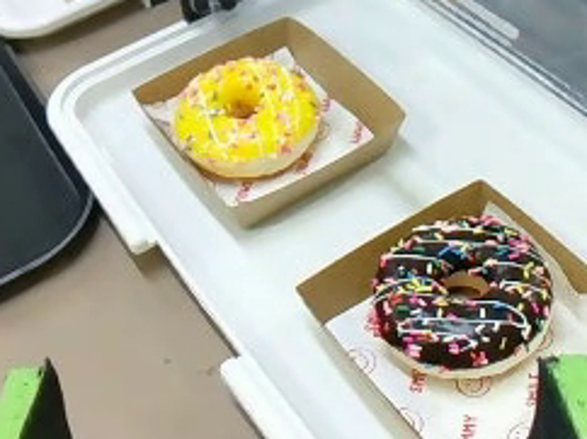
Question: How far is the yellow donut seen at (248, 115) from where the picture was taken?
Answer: 0.560 m

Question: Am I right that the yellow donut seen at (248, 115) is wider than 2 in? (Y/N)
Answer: Y

